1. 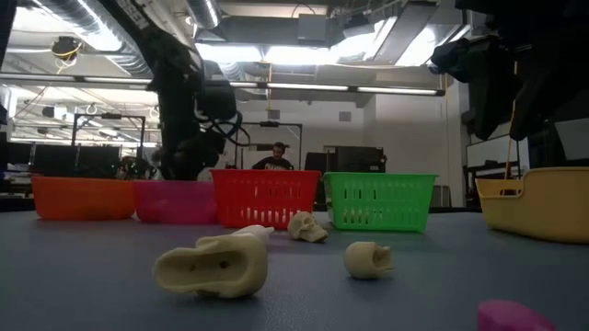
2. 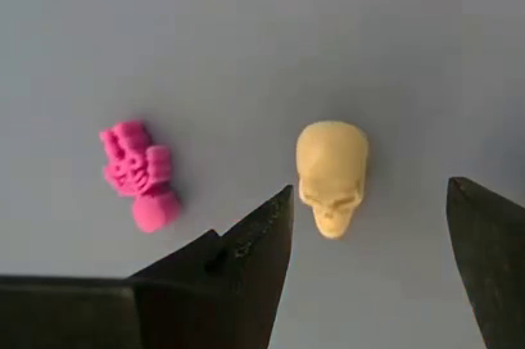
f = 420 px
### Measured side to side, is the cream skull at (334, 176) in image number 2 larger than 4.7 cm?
no

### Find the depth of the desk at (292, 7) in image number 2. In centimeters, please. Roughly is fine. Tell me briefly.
I'd say 12 cm.

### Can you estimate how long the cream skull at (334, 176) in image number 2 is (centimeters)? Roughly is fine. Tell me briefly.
Estimated 3 cm.

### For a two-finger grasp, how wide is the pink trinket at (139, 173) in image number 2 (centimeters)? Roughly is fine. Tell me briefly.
2 cm

